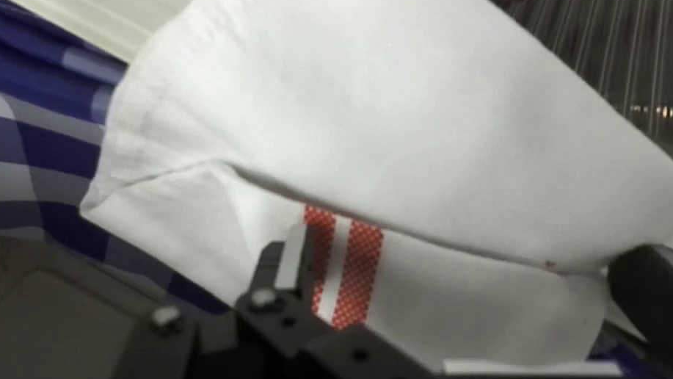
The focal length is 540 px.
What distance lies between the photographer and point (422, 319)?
15.8cm

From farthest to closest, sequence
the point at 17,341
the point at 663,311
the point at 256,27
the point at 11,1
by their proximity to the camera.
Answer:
the point at 17,341
the point at 11,1
the point at 256,27
the point at 663,311

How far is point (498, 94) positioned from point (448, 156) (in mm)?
22

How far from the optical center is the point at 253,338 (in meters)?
0.111

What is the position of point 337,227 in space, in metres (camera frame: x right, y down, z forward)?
(0.000, 0.011, 0.153)

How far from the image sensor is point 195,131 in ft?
0.519

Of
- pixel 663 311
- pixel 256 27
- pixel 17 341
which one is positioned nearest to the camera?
pixel 663 311

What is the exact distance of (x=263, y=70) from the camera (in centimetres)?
15.3

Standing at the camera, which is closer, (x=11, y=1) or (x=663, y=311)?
(x=663, y=311)

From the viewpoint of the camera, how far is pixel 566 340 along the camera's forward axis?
0.156 m

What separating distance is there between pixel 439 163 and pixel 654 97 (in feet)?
0.443

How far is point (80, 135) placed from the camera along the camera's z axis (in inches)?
9.49

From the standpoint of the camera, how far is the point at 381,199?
153 mm

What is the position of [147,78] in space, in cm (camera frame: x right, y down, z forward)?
(-5.3, -3.2, 15.4)

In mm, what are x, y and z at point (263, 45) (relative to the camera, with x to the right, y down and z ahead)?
(-21, -41, 152)

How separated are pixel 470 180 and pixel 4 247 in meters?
0.398

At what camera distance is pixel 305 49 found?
15.2 cm

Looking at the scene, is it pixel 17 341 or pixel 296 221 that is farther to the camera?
pixel 17 341

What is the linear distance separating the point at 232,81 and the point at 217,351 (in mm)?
77

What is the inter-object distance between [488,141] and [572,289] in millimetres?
50

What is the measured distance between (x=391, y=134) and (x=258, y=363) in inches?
2.80

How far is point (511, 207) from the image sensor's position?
149 millimetres

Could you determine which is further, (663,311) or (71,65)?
(71,65)
